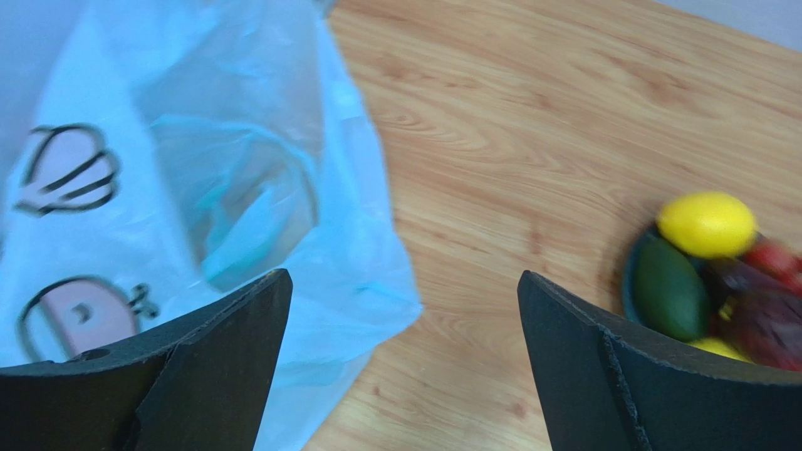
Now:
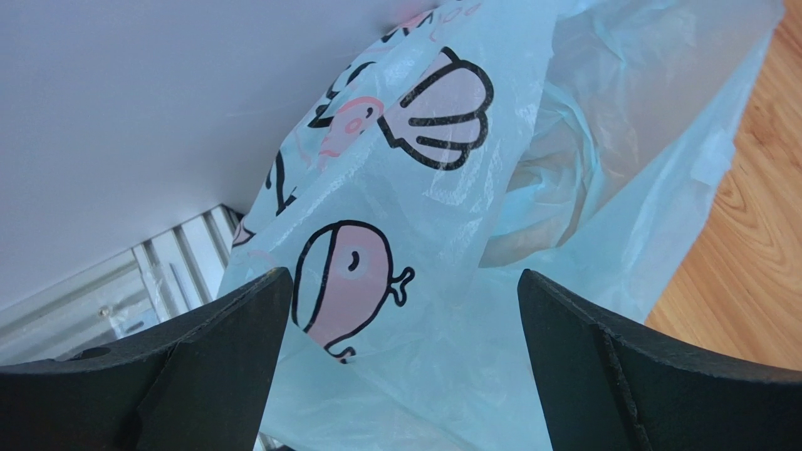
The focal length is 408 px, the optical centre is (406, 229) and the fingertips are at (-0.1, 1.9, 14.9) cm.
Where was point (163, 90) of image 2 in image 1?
out of view
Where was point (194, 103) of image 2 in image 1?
out of view
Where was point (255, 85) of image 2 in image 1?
out of view
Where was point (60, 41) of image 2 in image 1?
out of view
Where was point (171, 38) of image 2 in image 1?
out of view
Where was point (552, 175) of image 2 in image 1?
[273, 181]
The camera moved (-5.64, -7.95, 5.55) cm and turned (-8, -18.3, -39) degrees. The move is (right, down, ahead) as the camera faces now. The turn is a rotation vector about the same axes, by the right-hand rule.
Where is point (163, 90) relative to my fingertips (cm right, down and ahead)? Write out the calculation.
In image 1: out of view, so can't triangulate
Depth ≈ 22.4 cm
Right of the camera ≈ -13.5 cm
Down from the camera ≈ -7.7 cm
From the fingertips = (right, down, depth) - fingertips = (-13.5, -7.7, 22.4) - (-0.1, 1.9, 14.9) = (-13.4, -9.6, 7.5) cm
Between the fingers? no
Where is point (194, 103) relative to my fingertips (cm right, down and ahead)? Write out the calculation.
In image 1: out of view, so can't triangulate
Depth ≈ 24.3 cm
Right of the camera ≈ -12.8 cm
Down from the camera ≈ -7.6 cm
From the fingertips = (right, down, depth) - fingertips = (-12.8, -7.6, 24.3) - (-0.1, 1.9, 14.9) = (-12.7, -9.5, 9.4) cm
Between the fingers? no
